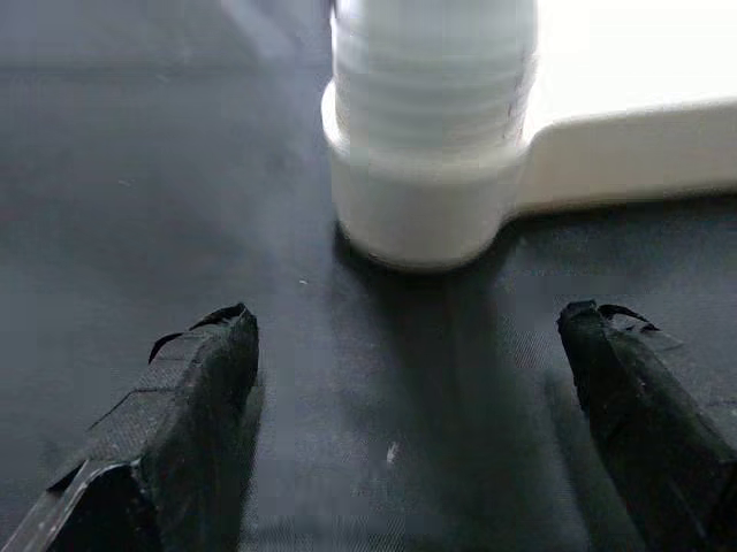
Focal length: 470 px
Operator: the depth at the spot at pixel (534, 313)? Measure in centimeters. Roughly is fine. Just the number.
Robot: 13
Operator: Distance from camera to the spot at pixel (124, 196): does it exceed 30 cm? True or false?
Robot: False
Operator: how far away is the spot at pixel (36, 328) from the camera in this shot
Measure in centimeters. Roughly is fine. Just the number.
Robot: 12
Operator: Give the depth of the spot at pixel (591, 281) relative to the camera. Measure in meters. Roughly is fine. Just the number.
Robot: 0.13
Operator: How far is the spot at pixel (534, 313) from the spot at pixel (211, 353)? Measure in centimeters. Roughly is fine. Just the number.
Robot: 9
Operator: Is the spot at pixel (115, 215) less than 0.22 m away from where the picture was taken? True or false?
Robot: True
